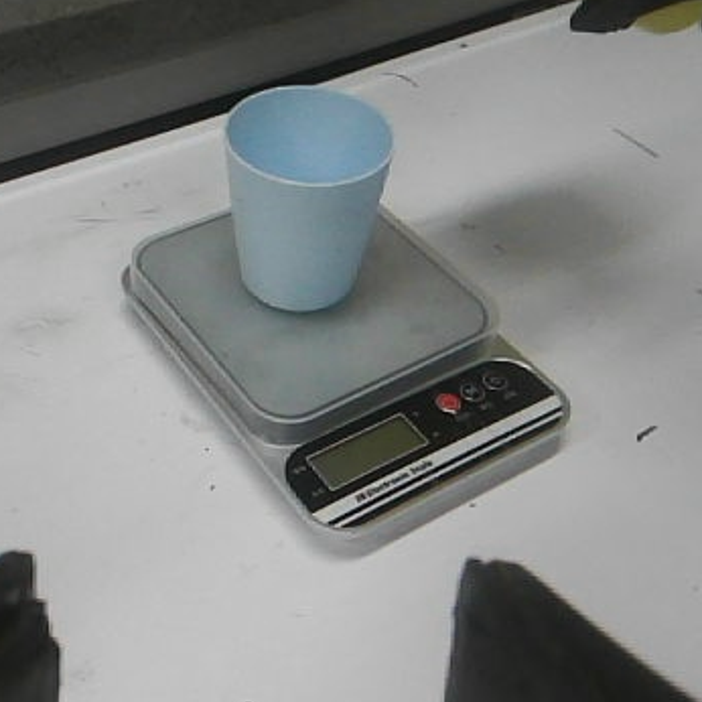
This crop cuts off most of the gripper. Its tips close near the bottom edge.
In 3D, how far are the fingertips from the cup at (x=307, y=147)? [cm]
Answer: 38
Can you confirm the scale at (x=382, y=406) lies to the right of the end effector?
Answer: Yes.
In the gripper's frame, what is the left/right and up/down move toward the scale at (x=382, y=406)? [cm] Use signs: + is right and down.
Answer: [6, 9]
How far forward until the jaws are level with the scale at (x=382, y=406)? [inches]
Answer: 13
